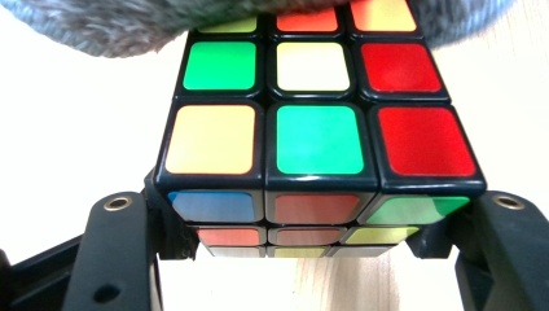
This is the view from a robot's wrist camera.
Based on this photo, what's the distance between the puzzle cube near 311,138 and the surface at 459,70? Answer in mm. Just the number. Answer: 147
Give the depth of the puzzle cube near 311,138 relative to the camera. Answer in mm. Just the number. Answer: 65
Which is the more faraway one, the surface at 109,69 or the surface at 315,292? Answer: surface at 109,69
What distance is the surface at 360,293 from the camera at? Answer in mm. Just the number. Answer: 130
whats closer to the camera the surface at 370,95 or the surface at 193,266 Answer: surface at 370,95
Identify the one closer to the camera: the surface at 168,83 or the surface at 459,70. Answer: surface at 459,70
